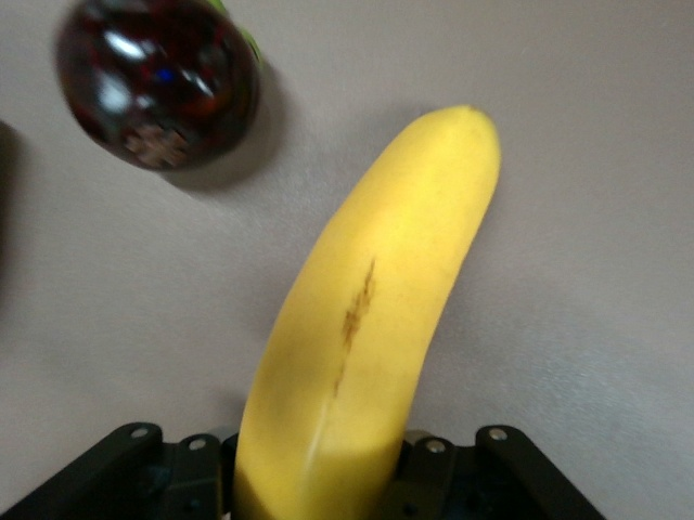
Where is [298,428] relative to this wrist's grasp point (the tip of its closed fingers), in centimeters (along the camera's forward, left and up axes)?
(-6.5, 0.2, 2.3)

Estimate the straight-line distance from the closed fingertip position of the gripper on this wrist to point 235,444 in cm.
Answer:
4.4

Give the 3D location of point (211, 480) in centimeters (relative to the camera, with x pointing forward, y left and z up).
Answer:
(9.5, 3.2, -4.9)

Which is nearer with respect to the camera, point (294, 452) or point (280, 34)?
point (294, 452)

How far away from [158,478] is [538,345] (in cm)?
14.3

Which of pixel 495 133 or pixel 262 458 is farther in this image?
pixel 495 133

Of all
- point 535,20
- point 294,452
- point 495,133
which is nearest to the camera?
point 294,452

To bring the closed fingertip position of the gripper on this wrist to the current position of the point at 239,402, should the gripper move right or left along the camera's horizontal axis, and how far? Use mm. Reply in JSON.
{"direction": "left", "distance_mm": 35}

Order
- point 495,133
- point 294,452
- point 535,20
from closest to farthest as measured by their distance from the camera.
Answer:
point 294,452, point 495,133, point 535,20

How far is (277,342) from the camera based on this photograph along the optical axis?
0.12 m

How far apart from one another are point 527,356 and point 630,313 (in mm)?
46

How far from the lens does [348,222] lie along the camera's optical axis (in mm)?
124

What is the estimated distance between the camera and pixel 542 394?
0.17 meters

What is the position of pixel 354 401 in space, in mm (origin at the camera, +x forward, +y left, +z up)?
(102, -1, -33)

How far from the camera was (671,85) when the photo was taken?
167 millimetres

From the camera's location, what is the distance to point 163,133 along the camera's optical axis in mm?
124

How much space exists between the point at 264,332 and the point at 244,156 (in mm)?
71

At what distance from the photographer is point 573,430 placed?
172 mm

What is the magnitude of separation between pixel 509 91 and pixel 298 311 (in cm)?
12.5

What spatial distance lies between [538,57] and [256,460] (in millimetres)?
176

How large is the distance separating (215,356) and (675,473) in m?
0.20

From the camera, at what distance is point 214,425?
0.17m

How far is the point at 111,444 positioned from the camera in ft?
0.36

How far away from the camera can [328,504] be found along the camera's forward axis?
9.6cm

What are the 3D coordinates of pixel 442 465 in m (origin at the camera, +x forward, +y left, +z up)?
(0.107, -0.024, -0.051)
